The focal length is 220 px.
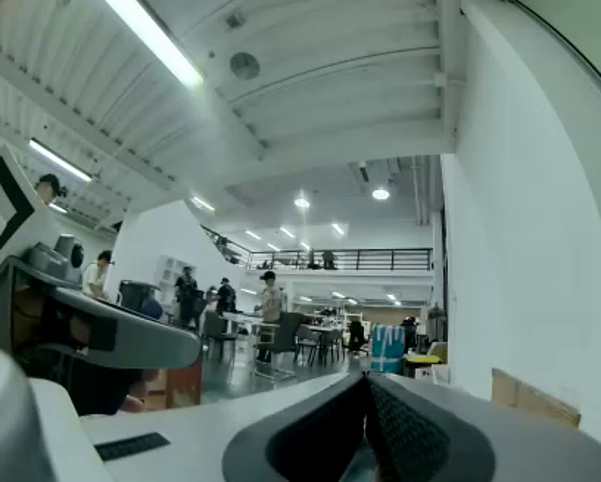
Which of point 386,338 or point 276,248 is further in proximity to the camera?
point 276,248

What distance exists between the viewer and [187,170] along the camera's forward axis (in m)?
3.10

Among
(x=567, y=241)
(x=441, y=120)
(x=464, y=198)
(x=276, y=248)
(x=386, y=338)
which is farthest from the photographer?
(x=276, y=248)

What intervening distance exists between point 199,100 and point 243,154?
72.1 centimetres

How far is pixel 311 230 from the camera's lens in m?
5.48

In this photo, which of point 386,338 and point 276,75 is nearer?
point 276,75

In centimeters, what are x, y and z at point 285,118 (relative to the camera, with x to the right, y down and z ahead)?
(-19.5, -118.3, 209.6)

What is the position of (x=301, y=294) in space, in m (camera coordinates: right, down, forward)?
(-0.010, 1.307, 5.482)

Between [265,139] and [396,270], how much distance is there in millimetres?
3999

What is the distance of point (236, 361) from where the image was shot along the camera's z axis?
3.67 meters

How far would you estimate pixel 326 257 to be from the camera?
206.51 inches

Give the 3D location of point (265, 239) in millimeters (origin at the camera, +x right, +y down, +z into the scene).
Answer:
(-858, -39, 5661)

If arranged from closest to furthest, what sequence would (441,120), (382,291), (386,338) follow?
(441,120), (386,338), (382,291)

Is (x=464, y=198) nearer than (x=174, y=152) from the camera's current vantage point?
Yes

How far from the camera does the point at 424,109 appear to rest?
5.192ft

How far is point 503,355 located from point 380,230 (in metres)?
4.78

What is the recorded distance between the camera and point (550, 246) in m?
0.30

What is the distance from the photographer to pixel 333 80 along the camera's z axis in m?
1.61

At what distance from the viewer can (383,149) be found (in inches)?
72.22

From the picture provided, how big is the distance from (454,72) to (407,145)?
0.73 m

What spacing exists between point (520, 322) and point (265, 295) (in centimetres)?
375.8

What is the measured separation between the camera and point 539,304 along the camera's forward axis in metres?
0.33

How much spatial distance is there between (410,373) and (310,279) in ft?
11.44
